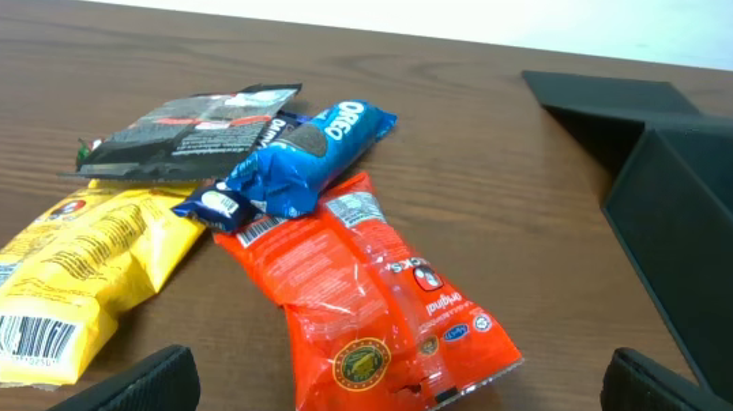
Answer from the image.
Would pulling the yellow packet near (86, 263) toward the blue packet near (289, 170) mean dragging it to the right in the image?
Answer: Yes.
After rotating the image 180 degrees, would the blue packet near (289, 170) be shown lower than the yellow packet near (86, 263)?
Answer: Yes.
In a NumPy image array indexed as img[row, col] with row 0 at the top, is the row index of the yellow packet near (86, 263) larger than that of the blue packet near (289, 170)?
Answer: Yes.
To bring the yellow packet near (86, 263) and the gripper together by moving only the gripper, which way should it go in the camera view: left or right?
Answer: Left.
Ignoring the half of the frame that the black packet near (195, 136) is in, which half remains to look at, left or right?
Answer: Right.
